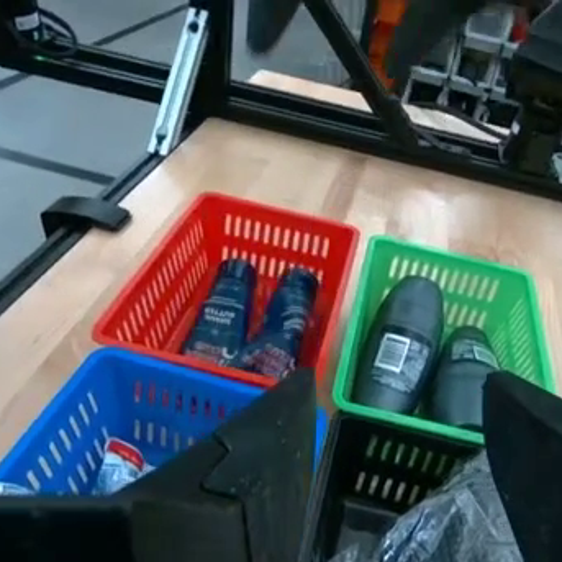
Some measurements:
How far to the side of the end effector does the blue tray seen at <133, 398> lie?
11.4 cm left
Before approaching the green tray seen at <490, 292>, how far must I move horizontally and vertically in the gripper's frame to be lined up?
8.8 cm right, 7.1 cm down
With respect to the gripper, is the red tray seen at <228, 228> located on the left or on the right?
Left
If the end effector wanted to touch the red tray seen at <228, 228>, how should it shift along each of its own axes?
9.5 cm left, 3.2 cm down, 27.3 cm forward
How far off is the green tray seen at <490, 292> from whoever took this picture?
About 36.6 cm
